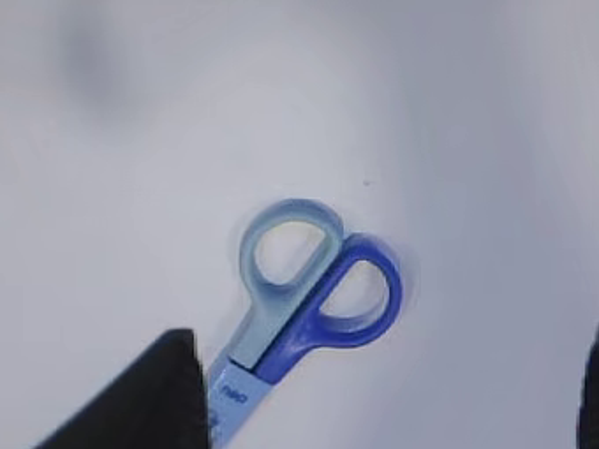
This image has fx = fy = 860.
The camera depth at the blue scissors at pixel (298, 298) is 11 inches.
The distance between the lens and the surface at (20, 372) is 11 inches.
The surface at (59, 194) sits 10 inches from the camera.
Taking depth into account, the blue scissors at pixel (298, 298) and the surface at (446, 111) are 3 inches apart.
